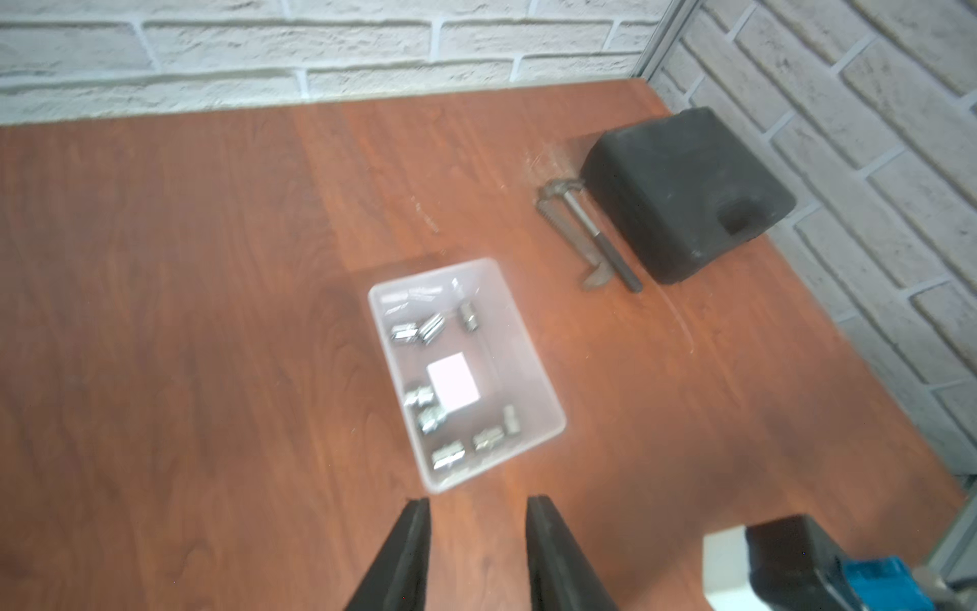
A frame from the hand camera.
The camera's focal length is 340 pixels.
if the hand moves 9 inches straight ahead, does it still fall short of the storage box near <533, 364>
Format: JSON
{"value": false}
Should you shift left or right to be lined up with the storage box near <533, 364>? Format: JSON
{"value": "right"}
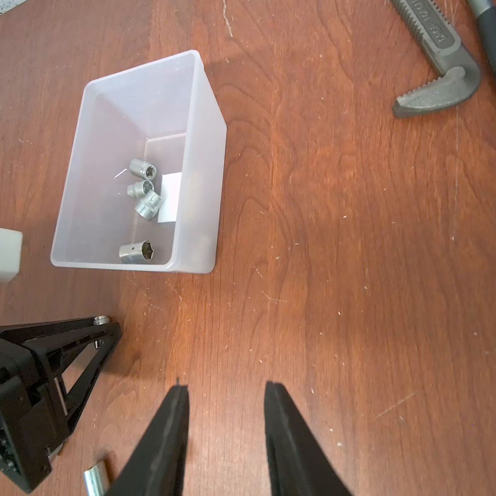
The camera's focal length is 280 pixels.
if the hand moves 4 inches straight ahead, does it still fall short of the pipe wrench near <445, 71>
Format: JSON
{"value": true}
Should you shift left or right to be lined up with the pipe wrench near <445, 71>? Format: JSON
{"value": "right"}
